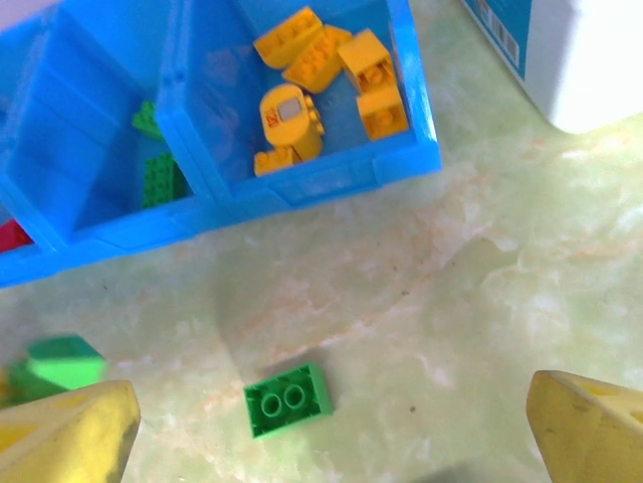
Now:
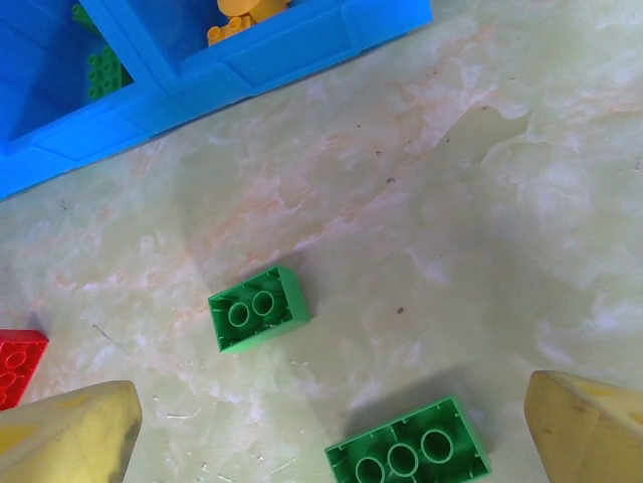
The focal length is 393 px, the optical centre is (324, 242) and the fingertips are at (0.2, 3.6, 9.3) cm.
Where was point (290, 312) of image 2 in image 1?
[319, 406]
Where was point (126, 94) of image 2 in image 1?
[185, 204]
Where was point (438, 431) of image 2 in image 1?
out of view
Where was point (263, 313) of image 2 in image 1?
[294, 405]
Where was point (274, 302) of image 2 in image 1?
[305, 396]
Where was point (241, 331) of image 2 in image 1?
[273, 420]
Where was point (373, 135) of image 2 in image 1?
[390, 252]
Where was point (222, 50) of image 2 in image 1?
[272, 179]
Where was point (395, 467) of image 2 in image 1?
out of view
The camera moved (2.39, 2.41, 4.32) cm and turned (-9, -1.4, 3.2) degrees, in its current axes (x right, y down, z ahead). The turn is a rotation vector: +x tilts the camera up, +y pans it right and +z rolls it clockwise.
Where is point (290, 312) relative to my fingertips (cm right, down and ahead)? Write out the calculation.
In image 1: (319, 406)
Lens distortion: small
With the camera's turn undone = (319, 406) rotated by (9, 1.4, -3.2) degrees = (336, 337)
Shift in x = 336 - 290 = 46 px
Pixels from centre = 336 - 324 = 12 px
Depth = (focal length * move right - pixels from centre * move ahead) / shift = (393 * 2.39 - 12 * 4.32) / 46 = (939.27 - 51.84) / 46 = 887.43 / 46 = 19.3 cm
Right of the camera = (x - centre x) * depth / focal length = (290 - 324) * 19.3 / 393 = -1.7 cm
Down from the camera = (y - centre y) * depth / focal length = (312 - 242) * 19.3 / 393 = 3.4 cm
Offset = (right, down, depth) - fingertips = (-1.7, 3.4, 19.3) - (0.2, 3.6, 9.3) = (-1.9, -0.2, 10.0) cm
Would closing now pinch that exact spot? no
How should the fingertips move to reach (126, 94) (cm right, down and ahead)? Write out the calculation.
In image 1: (185, 204)
Lens distortion: small
With the camera's turn undone = (185, 204) rotated by (9, 1.4, -3.2) degrees = (189, 149)
Shift in x = 189 - 126 = 63 px
Pixels from centre = 189 - 324 = -135 px
Depth = (focal length * move right - pixels from centre * move ahead) / shift = (393 * 2.39 - (-135) * 4.32) / 63 = (939.27 - (-583.2)) / 63 = 1522.47 / 63 = 24.2 cm
Right of the camera: about -12.4 cm
Down from the camera: about -9.2 cm
Offset = (right, down, depth) - fingertips = (-12.4, -9.2, 24.2) - (0.2, 3.6, 9.3) = (-12.6, -12.8, 14.9) cm
Would closing now pinch that exact spot? no
